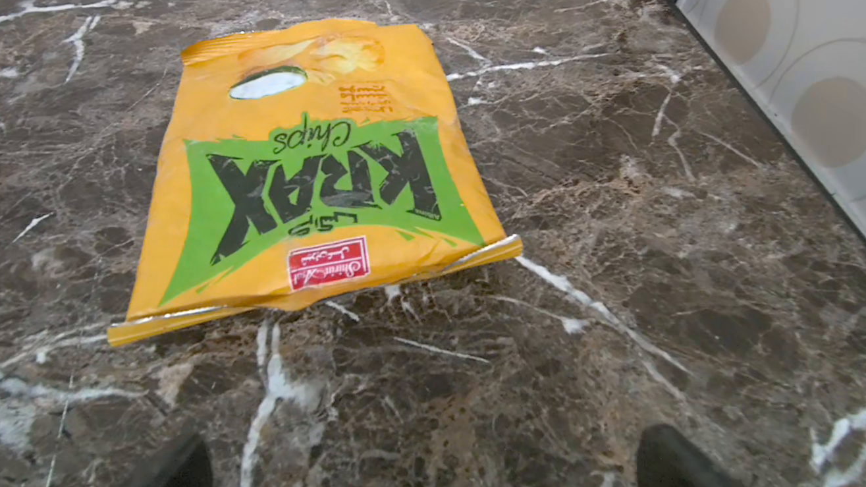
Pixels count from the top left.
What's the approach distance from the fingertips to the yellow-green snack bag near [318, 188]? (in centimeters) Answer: 12.0 cm
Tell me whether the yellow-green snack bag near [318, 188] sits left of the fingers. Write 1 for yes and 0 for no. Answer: 1
